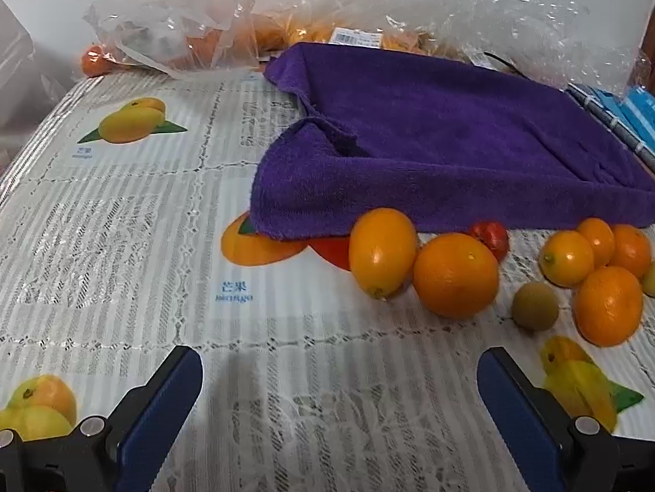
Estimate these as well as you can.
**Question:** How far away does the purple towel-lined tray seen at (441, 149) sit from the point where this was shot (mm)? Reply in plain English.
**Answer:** 254 millimetres from the camera.

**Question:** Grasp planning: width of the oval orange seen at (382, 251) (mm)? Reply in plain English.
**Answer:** I'd say 30 millimetres.

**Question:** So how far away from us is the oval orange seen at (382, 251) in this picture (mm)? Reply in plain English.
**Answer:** About 153 millimetres from the camera.

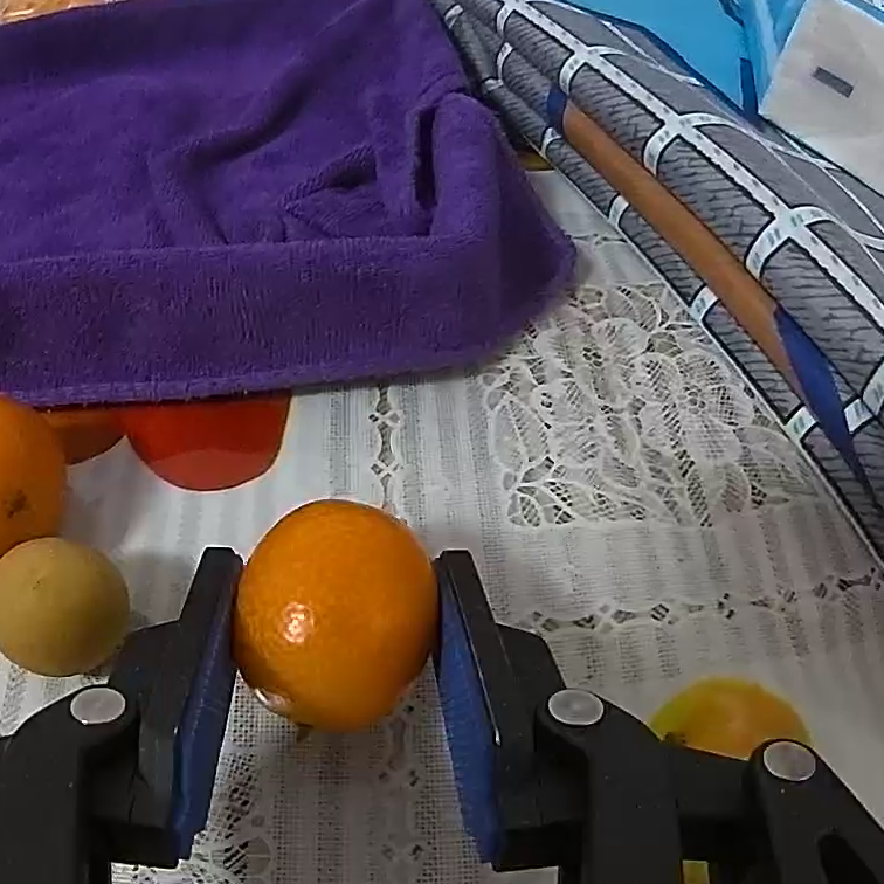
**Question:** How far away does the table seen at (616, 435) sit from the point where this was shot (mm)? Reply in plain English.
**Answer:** 157 millimetres from the camera.

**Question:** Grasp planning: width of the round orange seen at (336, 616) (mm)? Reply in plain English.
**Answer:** I'd say 30 millimetres.

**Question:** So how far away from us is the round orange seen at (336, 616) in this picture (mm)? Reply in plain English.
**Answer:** About 97 millimetres from the camera.

